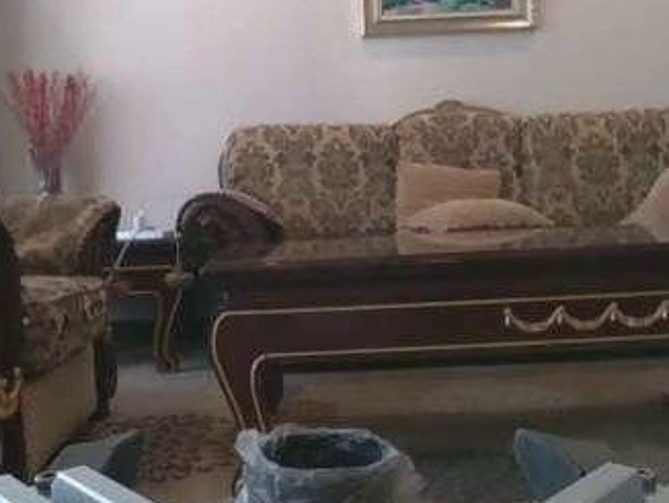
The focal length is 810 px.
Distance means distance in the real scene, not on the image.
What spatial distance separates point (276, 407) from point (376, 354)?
80.5 centimetres

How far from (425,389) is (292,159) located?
4.283 feet

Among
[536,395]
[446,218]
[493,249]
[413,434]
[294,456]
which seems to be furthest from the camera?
[446,218]

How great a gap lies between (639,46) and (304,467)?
10.546ft

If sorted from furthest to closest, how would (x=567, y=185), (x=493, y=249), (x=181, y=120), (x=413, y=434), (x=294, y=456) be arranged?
(x=181, y=120)
(x=567, y=185)
(x=413, y=434)
(x=493, y=249)
(x=294, y=456)

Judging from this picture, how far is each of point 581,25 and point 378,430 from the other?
2474mm

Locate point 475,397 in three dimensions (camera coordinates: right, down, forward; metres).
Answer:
(0.432, 0.453, 2.534)

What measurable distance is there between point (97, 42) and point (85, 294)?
213.4 centimetres

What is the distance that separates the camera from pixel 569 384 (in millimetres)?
2643

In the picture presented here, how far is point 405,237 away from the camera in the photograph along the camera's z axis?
225.9 cm

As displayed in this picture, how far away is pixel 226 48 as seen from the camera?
3.78 metres

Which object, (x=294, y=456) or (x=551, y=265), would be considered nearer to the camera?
(x=294, y=456)

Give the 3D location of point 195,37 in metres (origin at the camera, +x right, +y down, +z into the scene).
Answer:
(-0.654, -1.002, 3.774)

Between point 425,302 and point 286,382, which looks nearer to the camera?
point 425,302

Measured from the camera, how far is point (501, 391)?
8.568 ft

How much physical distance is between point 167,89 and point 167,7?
1.254 ft

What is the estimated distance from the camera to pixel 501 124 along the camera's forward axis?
3607 millimetres

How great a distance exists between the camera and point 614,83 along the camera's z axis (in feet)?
12.67

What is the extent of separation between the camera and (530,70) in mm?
3846

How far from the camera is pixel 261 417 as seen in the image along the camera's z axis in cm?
170.1

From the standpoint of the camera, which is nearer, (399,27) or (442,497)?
(442,497)

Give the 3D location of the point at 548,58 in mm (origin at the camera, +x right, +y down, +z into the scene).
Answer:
(996, -901, 3846)

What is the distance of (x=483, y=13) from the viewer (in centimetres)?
381.5
